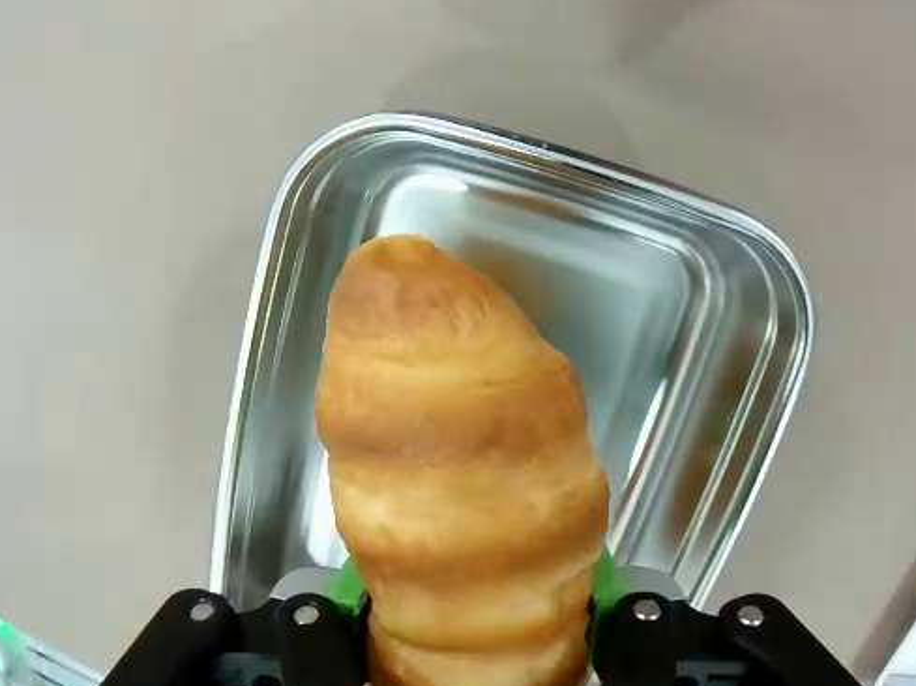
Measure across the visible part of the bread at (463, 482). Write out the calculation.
Physical size: about 4.1 cm
Endpoints: (336, 509), (595, 456)
Apparent size = sqrt((595 - 336)^2 + (509 - 456)^2) = 264 px
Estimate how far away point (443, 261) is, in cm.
10.3
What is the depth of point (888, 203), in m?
0.19
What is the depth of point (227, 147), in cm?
19.4
